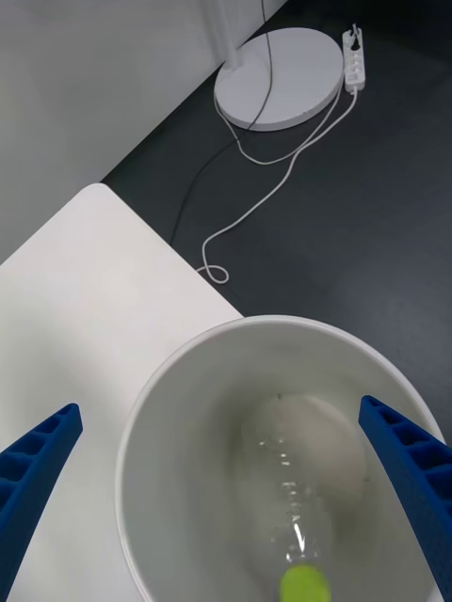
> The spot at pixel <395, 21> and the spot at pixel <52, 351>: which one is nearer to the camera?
the spot at pixel <52, 351>
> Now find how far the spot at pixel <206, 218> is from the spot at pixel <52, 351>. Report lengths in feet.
approximately 3.3 ft
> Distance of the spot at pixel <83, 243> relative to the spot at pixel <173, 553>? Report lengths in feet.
approximately 1.7 ft
